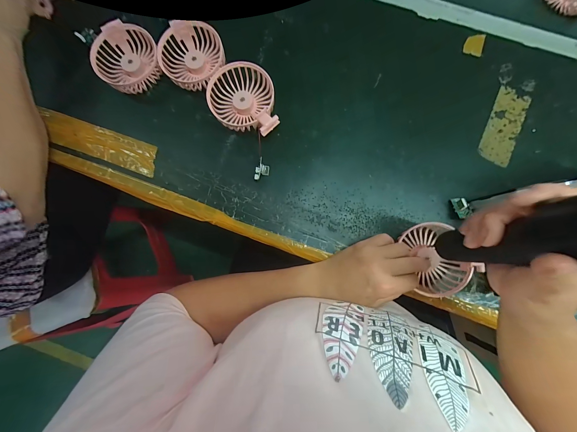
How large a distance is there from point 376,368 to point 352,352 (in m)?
0.02

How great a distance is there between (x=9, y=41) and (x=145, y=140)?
180mm

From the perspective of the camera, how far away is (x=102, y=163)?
36.9 cm

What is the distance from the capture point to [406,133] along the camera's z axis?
14.24 inches

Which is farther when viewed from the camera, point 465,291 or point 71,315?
point 71,315

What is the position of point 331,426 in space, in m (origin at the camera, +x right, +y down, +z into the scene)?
(0.030, 0.148, 0.178)

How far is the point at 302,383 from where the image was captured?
0.20m

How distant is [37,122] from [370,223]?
18.38 inches

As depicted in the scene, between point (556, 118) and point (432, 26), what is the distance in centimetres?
21.5

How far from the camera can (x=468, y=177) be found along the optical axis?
35.2 cm

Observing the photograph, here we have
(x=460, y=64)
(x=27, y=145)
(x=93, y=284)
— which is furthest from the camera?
(x=93, y=284)

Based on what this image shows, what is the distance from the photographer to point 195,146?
0.37m

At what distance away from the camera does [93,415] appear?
0.17 metres

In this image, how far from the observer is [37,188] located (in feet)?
1.08

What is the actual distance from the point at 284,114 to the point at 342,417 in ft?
1.14

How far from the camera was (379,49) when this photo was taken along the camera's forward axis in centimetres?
37.5

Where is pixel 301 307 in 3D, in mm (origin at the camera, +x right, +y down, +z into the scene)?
(13, 96, 266)

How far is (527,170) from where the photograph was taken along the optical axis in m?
0.35

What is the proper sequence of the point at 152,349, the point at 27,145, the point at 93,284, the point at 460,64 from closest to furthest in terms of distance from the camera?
the point at 152,349
the point at 27,145
the point at 460,64
the point at 93,284

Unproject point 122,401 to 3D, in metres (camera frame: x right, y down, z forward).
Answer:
(-0.121, 0.135, 0.185)

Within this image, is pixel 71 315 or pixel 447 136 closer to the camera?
pixel 447 136

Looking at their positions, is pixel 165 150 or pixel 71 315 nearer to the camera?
pixel 165 150

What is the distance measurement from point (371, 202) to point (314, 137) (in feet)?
0.40
